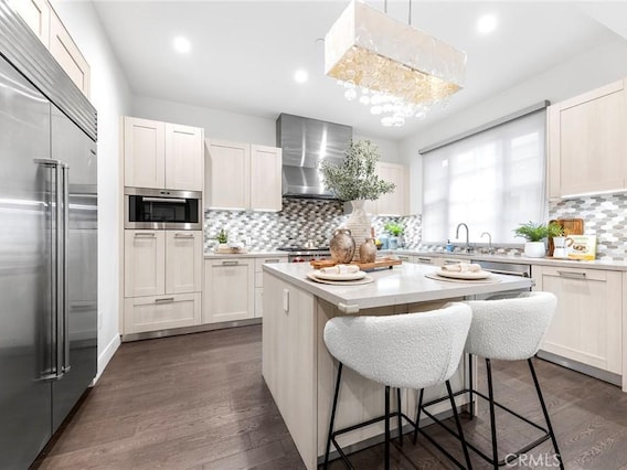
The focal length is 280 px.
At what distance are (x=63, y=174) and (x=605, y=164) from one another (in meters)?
3.82

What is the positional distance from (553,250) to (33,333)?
388cm

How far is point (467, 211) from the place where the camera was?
3979 mm

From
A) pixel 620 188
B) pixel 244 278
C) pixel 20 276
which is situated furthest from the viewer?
pixel 244 278

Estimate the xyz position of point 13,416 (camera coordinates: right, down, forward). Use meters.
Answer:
(-1.17, 0.71, 1.12)

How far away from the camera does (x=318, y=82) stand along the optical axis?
326cm

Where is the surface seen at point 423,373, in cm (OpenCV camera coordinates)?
(39, 49, 100)

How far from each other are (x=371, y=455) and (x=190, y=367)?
1662 millimetres

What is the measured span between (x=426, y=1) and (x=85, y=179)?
2.70 m

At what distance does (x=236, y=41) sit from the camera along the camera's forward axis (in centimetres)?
259

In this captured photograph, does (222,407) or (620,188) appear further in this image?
(620,188)

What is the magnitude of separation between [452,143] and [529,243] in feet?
6.51

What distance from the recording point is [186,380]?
2.20 m

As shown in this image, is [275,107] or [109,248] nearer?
[109,248]

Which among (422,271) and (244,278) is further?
(244,278)

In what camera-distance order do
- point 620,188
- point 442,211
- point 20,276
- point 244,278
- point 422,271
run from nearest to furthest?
1. point 20,276
2. point 422,271
3. point 620,188
4. point 244,278
5. point 442,211

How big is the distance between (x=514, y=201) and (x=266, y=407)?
346 centimetres

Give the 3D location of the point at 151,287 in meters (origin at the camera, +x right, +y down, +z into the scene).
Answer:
(-1.76, 0.57, 3.11)

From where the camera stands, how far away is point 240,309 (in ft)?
11.6

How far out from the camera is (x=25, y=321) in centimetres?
120

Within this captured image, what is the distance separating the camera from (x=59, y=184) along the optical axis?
4.67 feet

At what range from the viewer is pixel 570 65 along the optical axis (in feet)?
9.31

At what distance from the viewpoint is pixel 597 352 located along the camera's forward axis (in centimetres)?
214
